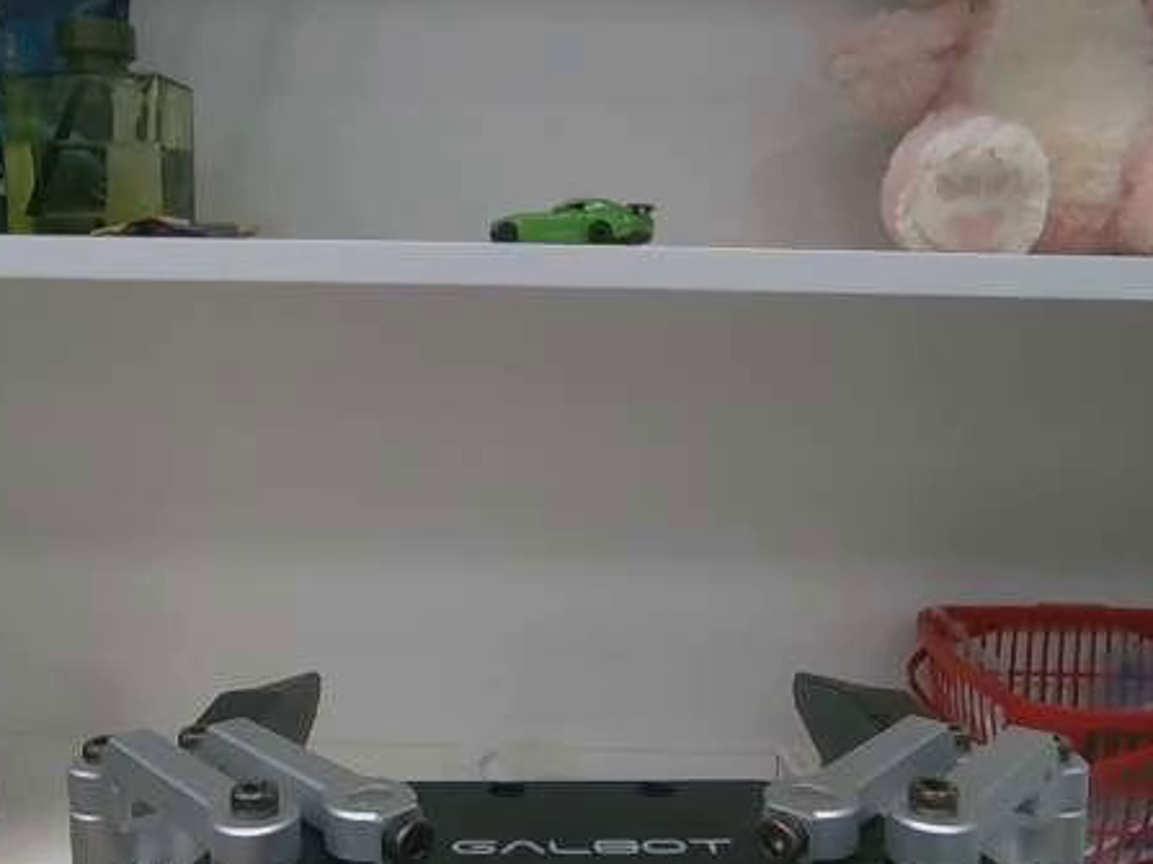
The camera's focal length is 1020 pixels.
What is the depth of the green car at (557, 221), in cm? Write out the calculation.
Real span ≈ 7.6 cm
Opposite edges: (499, 221), (651, 221)
Span in pixels = 651 - 499 = 152 px
Distance = focal length · real span / span in pixels = 1020 · 7.6 / 152 = 51.0 cm
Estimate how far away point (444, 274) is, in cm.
43.8
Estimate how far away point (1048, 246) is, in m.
0.532
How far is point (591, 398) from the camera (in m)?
0.688
